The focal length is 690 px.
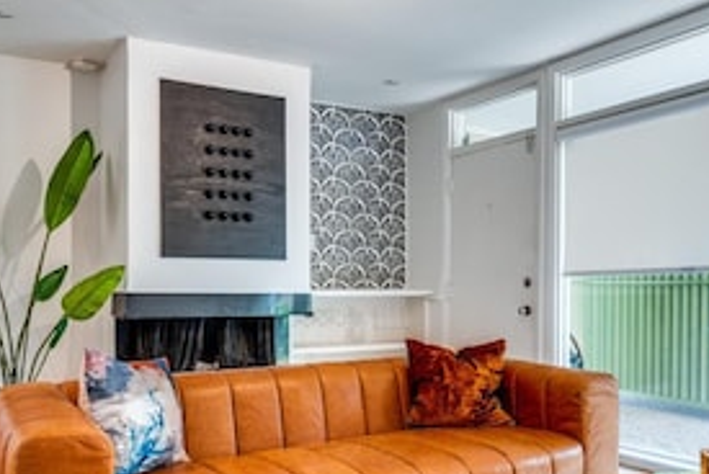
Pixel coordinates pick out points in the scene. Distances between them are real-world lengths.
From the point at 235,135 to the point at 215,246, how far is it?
0.67 m

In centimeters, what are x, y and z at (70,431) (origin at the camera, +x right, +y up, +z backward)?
(-67, -48, -169)

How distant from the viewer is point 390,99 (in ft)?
17.3

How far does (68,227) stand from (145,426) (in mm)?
2770

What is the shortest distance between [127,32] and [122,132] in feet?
1.74

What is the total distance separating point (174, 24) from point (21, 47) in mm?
1034

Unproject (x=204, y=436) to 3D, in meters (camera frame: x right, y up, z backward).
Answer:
(-0.51, -0.70, -2.40)

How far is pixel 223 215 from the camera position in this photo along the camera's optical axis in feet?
13.6

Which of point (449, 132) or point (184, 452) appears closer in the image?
point (184, 452)

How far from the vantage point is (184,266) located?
158 inches

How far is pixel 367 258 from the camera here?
5407 mm

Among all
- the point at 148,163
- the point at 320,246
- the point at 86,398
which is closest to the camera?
the point at 86,398

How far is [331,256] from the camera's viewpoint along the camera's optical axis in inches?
207

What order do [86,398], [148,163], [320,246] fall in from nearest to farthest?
[86,398], [148,163], [320,246]

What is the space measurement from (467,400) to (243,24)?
233 centimetres

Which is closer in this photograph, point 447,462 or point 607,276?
point 447,462

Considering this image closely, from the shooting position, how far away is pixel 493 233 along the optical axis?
4.75 m

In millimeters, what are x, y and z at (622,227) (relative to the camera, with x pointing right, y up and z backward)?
(1527, 41, -3804)

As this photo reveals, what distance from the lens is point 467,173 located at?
16.5 feet

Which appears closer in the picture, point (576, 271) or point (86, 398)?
point (86, 398)

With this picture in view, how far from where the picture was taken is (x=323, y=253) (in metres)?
5.22

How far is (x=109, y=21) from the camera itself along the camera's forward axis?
3817 mm

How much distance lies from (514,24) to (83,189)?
2578mm
